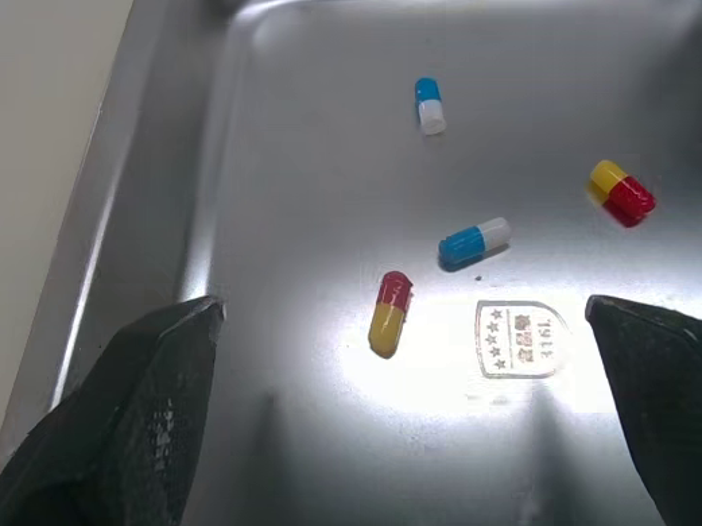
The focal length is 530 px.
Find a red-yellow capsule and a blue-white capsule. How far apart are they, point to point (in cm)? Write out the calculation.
Red-yellow capsule: at (387, 312), depth ≈ 13.3 cm
Blue-white capsule: at (474, 243), depth ≈ 13.4 cm
Gap across the image ≈ 2.8 cm
Depth gap = 13.4 − 13.3 = 0.1 cm
Total distance = √(gap across the image² + depth gap²) = √(2.8² + 0.1²) = 2.8 cm
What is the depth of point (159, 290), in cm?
13.6
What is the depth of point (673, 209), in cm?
14.2
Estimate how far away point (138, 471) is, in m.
0.06
